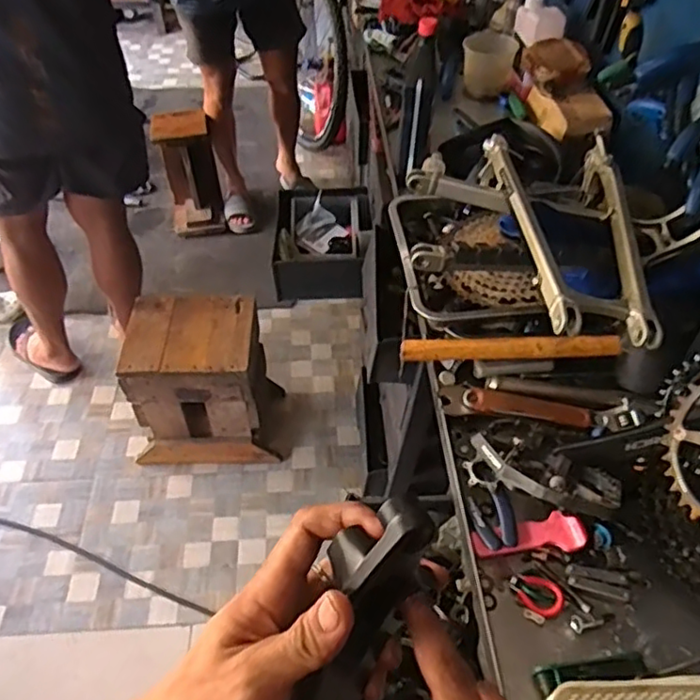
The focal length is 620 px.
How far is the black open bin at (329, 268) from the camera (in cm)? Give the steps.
Opposite edges: (323, 189), (323, 299)
Physical span ≈ 27.9 cm
Span in the image = 299 - 189 = 110 px
Distance = focal length * physical span / span in the image = 620 * 27.9 / 110 = 157.3 cm
